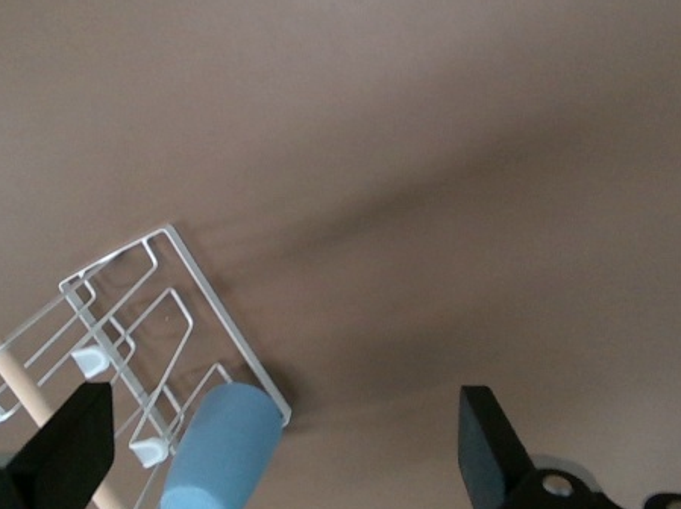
> What's the along-axis gap between the gripper tips and the cup? (Unit: cm) Just the number. It may not be in the frame, in which case answer "N/A".
25.9
> Which side would I find the rack at (178,327) on relative to my fingers, left or right? It may not be in the frame, in which case answer "N/A".
left
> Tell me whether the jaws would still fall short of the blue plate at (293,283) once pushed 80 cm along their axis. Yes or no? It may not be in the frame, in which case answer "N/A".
N/A
